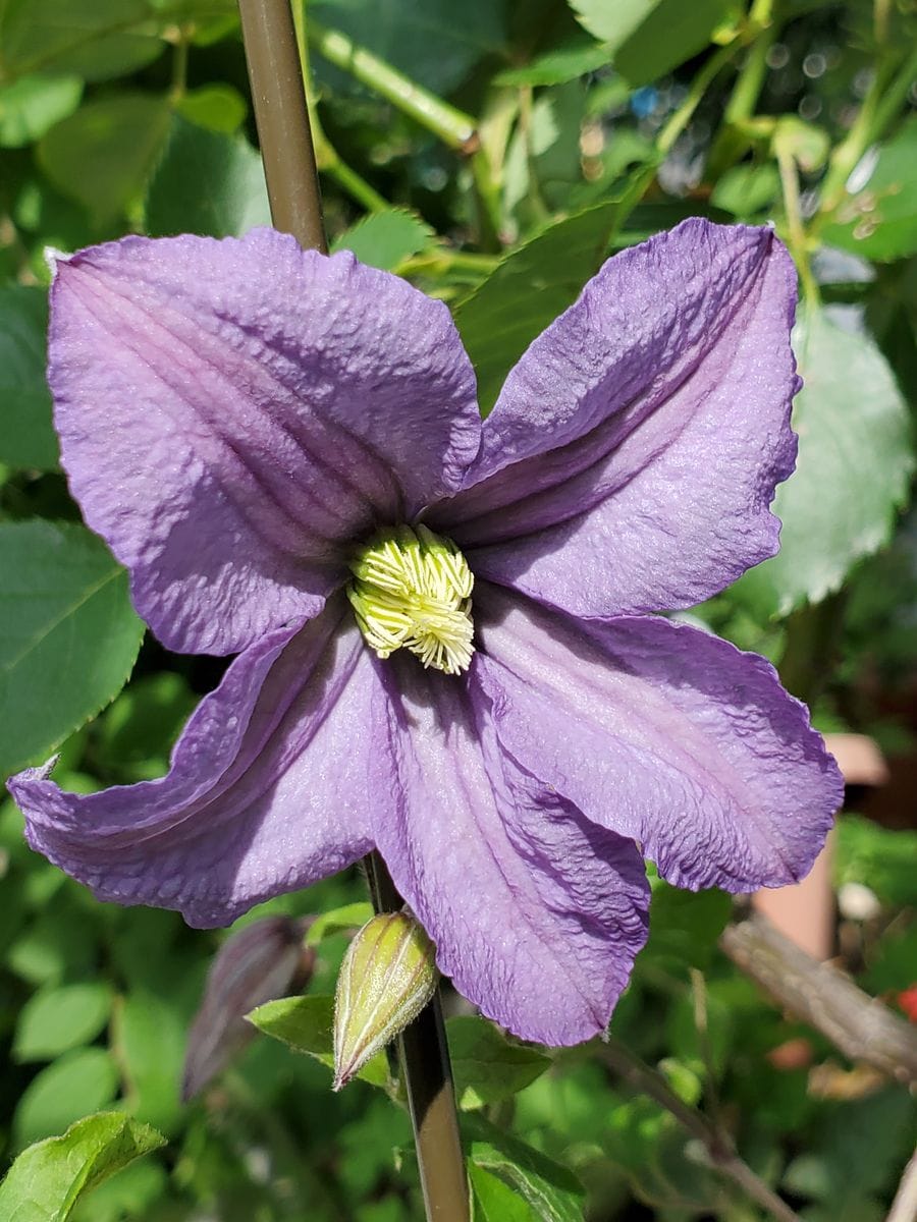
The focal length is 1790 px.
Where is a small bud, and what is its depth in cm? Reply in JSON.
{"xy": [244, 990], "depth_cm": 25.9}
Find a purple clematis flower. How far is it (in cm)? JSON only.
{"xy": [383, 623], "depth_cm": 20.1}
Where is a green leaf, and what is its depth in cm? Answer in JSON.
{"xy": [531, 293], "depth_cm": 21.1}
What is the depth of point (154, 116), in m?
0.294
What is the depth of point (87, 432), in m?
0.169
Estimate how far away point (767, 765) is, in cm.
19.6
